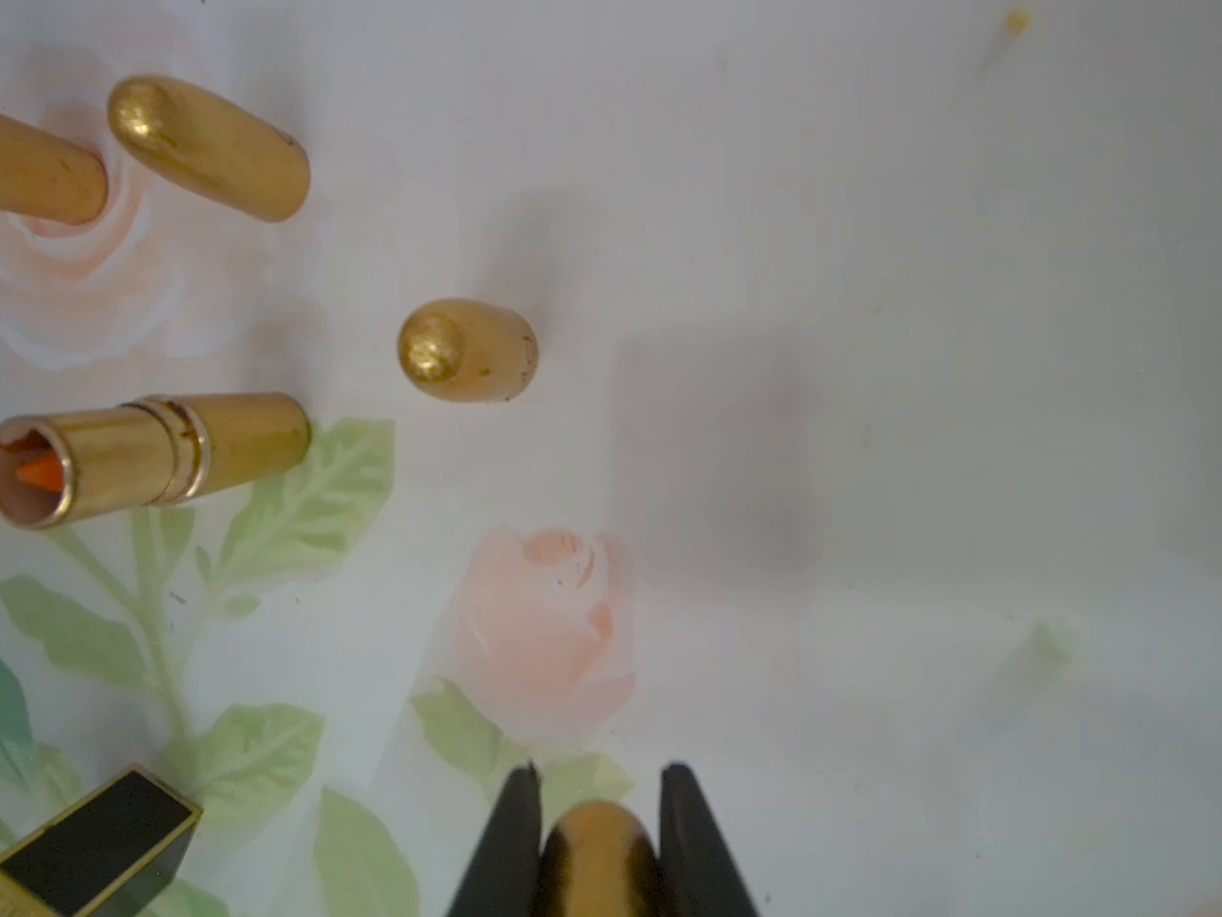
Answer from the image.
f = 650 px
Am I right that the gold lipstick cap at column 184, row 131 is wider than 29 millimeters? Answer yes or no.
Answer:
no
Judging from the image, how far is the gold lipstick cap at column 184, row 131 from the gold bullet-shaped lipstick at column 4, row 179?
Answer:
52 millimeters
